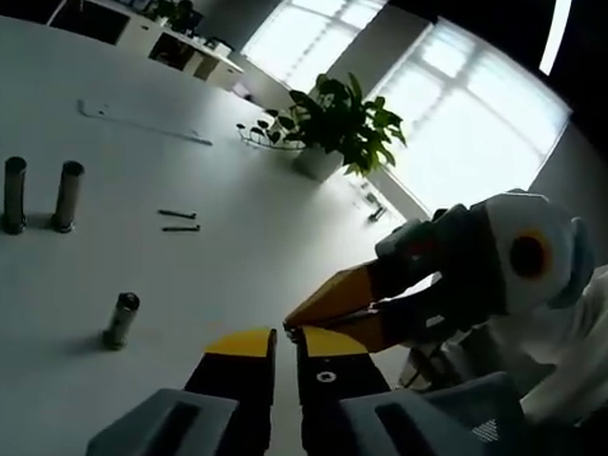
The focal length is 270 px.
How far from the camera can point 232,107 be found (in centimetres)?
92.2

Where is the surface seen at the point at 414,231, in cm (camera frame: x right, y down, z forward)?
(6.6, 0.3, 15.1)

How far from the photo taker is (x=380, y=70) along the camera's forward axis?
235.5 centimetres

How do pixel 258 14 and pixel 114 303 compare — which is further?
pixel 258 14

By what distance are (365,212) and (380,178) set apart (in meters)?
1.50

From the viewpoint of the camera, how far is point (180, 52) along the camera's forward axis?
284.5 centimetres

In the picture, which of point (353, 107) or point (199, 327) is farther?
point (353, 107)

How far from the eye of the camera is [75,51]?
38.9 cm

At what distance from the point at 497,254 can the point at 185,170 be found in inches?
16.36

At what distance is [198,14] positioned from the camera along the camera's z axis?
8.455 ft

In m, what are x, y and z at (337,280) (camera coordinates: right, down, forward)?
(0.017, 0.027, 0.136)

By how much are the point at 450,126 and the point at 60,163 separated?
8.750ft

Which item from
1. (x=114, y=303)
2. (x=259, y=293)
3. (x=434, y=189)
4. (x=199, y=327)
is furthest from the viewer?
(x=434, y=189)

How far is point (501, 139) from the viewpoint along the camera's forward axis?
186.4 cm

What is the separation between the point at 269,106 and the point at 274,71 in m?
0.56

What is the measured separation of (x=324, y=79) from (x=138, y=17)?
2.31 metres

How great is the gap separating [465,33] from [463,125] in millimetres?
1093

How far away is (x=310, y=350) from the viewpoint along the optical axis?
9.0 cm

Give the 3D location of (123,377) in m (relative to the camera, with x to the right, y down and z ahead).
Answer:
(-0.124, 0.110, 0.138)

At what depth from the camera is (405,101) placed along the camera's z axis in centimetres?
232.4

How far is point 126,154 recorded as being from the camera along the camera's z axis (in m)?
0.31

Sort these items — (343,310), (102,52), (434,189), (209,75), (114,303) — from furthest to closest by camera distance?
(209,75) → (434,189) → (102,52) → (114,303) → (343,310)

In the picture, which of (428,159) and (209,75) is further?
(209,75)
